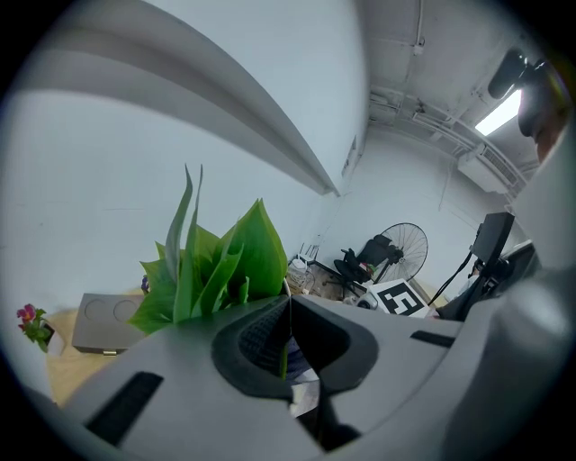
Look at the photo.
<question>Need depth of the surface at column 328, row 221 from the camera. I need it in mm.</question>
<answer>2506</answer>
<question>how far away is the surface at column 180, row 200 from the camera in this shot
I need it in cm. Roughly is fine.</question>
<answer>38</answer>
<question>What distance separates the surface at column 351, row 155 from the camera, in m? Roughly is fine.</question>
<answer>1.77</answer>
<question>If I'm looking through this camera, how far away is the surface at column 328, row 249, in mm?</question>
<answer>2552</answer>
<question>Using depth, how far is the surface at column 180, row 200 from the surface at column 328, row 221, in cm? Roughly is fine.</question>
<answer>240</answer>
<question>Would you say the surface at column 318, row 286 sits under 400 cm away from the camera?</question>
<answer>yes</answer>
